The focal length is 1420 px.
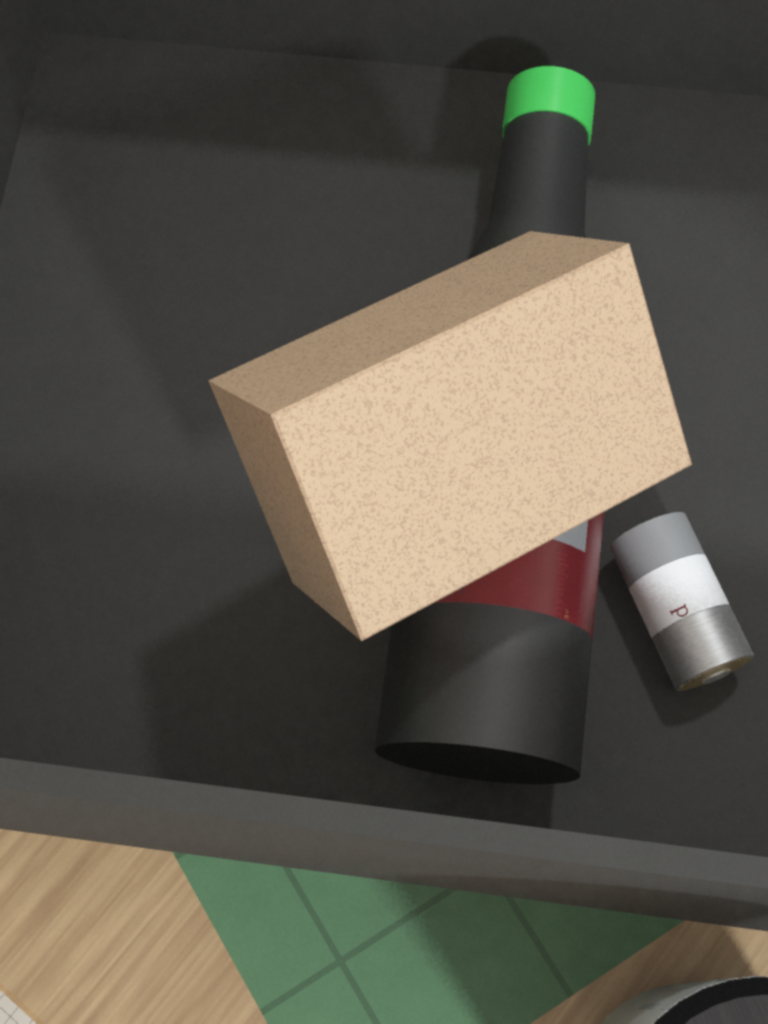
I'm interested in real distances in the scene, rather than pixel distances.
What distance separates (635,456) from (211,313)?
0.617ft

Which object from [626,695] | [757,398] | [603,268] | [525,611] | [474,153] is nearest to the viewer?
[603,268]

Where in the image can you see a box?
(455,425)

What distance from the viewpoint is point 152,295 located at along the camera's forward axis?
501mm

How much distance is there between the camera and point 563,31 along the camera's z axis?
500 millimetres

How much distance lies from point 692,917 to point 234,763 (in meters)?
0.146

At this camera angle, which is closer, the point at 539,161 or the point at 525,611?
the point at 525,611

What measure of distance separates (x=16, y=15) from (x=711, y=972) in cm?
39.9

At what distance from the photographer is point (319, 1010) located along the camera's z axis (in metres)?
0.424

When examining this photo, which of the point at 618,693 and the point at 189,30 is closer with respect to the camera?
the point at 618,693

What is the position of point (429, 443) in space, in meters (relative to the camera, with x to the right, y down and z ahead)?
(0.011, -0.017, 0.345)

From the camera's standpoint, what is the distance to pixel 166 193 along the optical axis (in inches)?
20.27

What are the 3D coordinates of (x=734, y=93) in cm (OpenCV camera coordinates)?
(12.8, -15.3, 52.0)

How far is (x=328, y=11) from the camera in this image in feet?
1.663

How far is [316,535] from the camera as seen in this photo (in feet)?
1.125

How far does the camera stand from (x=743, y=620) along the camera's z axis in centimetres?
45.5

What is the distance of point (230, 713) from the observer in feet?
1.480

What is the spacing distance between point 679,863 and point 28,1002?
21.6 centimetres
